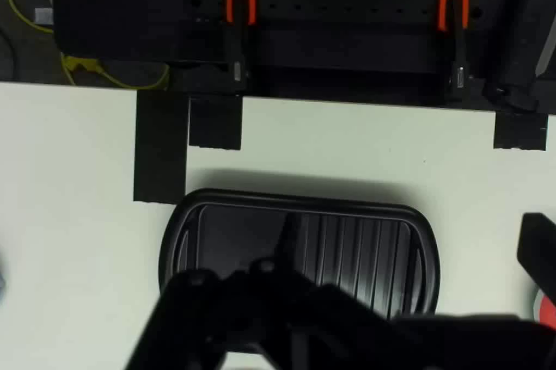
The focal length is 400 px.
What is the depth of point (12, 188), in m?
0.39
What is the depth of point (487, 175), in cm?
38.6
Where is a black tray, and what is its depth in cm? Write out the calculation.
Position in the image: (359, 245)
Edge pixels: (165, 233), (438, 267)
Span in the image = sqrt((438 - 165)^2 + (267 - 233)^2) = 275 px
True span: about 25.2 cm
Depth = focal length * true span / span in the image = 400 * 25.2 / 275 = 36.7 cm
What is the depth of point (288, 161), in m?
0.38
